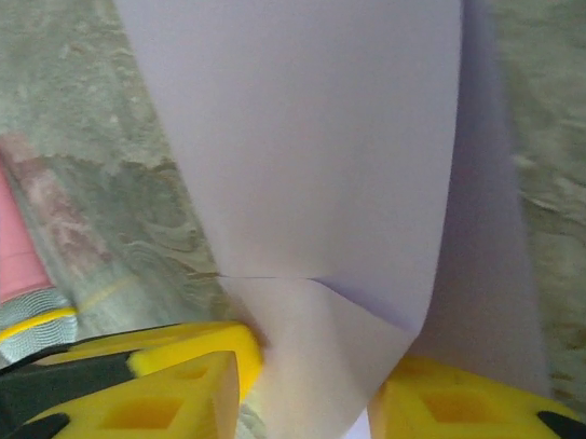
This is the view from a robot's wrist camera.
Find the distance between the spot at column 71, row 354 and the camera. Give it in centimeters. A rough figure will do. 13 cm.
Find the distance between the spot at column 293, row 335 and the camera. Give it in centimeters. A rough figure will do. 13 cm.
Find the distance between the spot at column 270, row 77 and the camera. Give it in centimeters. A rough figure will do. 10 cm.
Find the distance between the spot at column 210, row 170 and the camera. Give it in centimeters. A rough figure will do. 13 cm.
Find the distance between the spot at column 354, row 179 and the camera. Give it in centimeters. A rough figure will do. 9 cm.
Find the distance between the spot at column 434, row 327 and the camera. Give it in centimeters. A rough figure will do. 9 cm.
